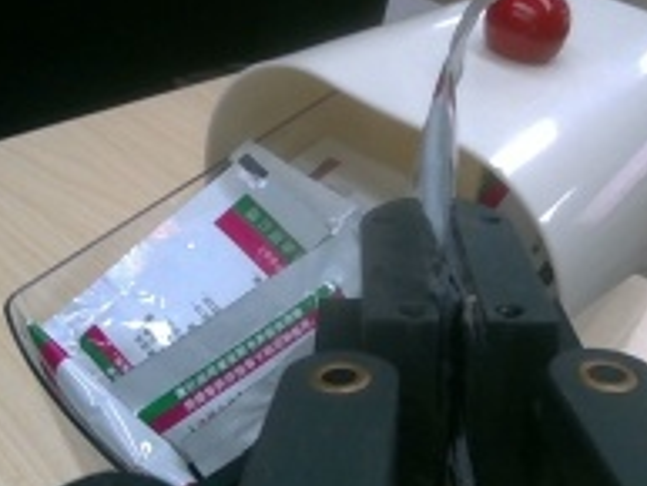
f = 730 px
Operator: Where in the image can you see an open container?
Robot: (x=591, y=125)
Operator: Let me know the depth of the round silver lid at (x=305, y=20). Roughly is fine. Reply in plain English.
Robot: This photo doesn't show any round silver lid.
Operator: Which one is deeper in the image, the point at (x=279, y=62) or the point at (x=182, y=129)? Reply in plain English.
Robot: The farther one is the point at (x=182, y=129).
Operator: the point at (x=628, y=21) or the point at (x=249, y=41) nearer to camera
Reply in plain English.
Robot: Pretty sure it's the point at (x=628, y=21).
